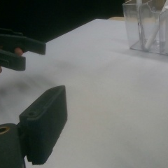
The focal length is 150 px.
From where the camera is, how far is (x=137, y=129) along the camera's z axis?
185 millimetres

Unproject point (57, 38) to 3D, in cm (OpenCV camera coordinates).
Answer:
(-9.6, -16.5, 57.8)

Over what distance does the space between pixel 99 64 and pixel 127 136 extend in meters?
0.196

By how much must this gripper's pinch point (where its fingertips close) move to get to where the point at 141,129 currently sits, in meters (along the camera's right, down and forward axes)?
(0.046, 0.051, 0.072)

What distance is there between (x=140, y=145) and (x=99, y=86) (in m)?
0.135

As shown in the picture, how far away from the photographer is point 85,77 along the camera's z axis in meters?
0.318

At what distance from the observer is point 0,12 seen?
836 millimetres

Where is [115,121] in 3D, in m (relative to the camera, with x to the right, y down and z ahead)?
(0.043, 0.052, 0.206)

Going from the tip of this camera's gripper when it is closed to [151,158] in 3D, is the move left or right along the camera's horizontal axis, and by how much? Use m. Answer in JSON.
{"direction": "right", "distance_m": 0.046}

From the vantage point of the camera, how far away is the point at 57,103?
8.3 cm

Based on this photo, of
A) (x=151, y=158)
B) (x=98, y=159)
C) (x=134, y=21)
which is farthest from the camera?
(x=134, y=21)

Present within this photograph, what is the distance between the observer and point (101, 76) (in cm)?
30.2

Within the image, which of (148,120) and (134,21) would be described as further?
(134,21)

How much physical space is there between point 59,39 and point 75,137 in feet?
1.423

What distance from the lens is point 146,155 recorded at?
0.157m

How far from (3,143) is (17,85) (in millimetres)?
339

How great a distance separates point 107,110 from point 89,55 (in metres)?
0.205

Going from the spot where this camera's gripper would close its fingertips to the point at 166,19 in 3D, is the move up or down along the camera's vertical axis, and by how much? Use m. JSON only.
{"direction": "up", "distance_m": 0.120}

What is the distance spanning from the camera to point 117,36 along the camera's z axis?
1.469ft

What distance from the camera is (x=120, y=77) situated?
0.925 ft

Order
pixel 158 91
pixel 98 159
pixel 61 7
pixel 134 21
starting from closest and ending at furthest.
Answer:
pixel 98 159 → pixel 158 91 → pixel 134 21 → pixel 61 7

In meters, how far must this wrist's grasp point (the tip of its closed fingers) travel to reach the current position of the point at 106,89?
0.155

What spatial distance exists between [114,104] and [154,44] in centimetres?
16.5

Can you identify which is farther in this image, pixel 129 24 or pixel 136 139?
pixel 129 24

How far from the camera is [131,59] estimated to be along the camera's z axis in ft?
1.052

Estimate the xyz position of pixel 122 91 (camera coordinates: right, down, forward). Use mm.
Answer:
(65, 13, 247)

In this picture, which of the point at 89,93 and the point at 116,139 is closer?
the point at 116,139
